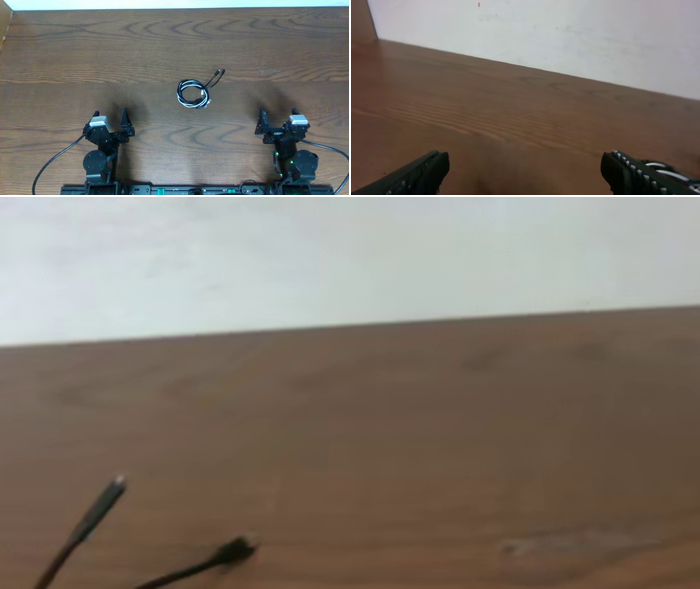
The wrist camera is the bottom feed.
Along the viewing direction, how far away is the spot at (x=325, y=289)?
61.0 centimeters
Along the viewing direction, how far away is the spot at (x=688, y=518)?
33.1 centimeters
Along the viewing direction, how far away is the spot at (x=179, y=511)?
41.1 centimeters
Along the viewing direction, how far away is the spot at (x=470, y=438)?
43.1 centimeters
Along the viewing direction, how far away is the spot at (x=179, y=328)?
65.0 centimeters
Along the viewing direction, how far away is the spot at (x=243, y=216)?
59.1 centimeters
